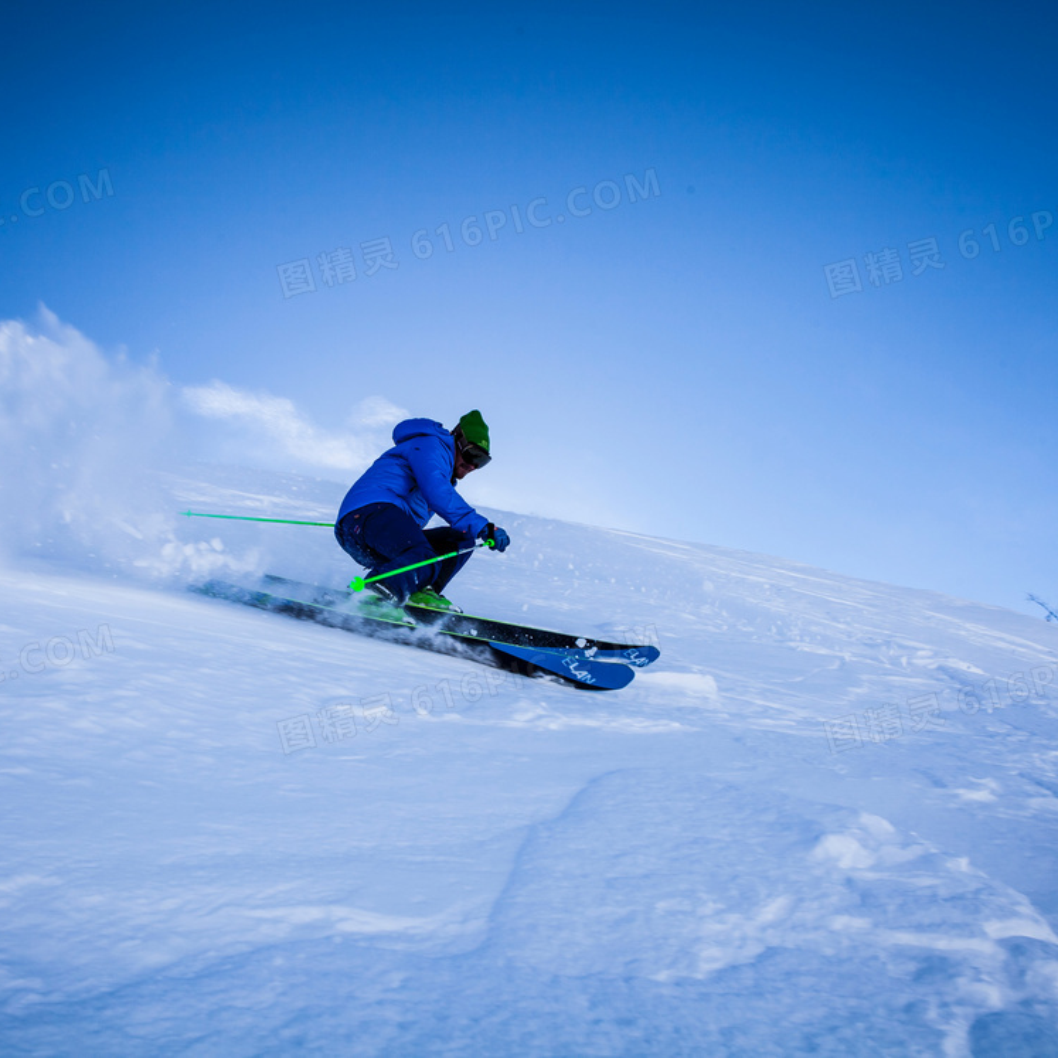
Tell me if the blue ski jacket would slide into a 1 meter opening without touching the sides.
yes
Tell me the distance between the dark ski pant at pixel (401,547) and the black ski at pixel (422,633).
0.33 meters
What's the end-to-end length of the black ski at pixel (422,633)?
1.59 meters
